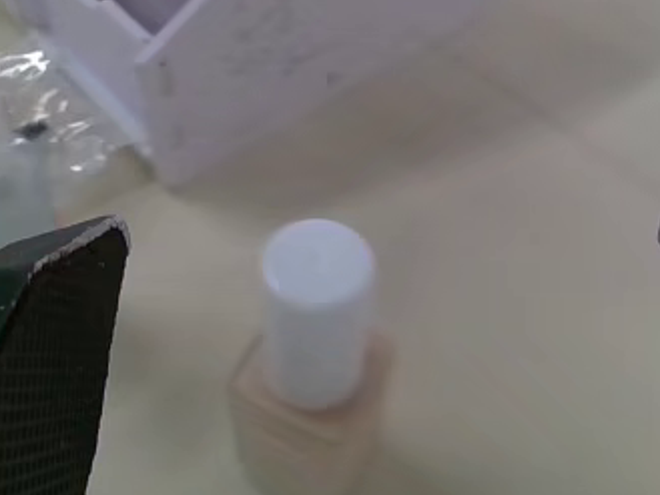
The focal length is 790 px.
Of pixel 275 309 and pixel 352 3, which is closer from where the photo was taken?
pixel 275 309

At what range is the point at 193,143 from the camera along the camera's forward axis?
30.0 centimetres

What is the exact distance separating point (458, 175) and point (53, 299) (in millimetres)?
256

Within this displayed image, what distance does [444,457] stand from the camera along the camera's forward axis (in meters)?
0.246

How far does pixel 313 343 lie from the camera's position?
0.168 meters

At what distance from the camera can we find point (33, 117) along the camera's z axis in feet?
1.083

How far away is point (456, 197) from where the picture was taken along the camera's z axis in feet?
1.022

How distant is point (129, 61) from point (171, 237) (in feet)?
0.219

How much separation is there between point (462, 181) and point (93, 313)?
0.797ft

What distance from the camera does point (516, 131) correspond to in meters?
0.333

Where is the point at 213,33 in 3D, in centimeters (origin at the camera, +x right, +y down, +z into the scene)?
(-4.0, -7.4, 26.7)

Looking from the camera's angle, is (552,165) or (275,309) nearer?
(275,309)

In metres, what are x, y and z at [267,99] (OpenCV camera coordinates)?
(-0.024, -0.059, 0.310)

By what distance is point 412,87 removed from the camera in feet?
1.139

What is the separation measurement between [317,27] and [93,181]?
0.108m

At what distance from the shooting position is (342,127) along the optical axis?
1.089 ft

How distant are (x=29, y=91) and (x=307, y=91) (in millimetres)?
123

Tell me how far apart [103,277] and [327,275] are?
0.241 ft

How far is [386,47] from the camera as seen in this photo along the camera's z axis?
0.342 metres

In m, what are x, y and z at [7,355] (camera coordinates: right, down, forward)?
(-0.027, 0.009, 0.066)
